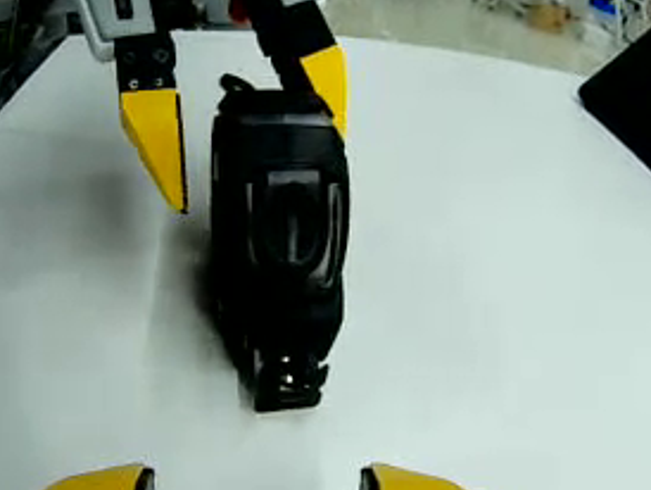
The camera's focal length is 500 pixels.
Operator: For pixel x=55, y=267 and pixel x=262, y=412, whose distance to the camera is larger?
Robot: Pixel x=55, y=267
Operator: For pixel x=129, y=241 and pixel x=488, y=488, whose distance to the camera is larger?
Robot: Pixel x=129, y=241
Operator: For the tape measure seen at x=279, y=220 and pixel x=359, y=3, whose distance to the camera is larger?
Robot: Pixel x=359, y=3
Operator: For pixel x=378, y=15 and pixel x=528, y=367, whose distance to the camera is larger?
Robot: Pixel x=378, y=15
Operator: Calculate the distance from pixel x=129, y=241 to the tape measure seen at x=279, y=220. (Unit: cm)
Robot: 10.7cm
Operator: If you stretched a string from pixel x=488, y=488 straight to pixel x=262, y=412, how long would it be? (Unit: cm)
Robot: 8.7cm
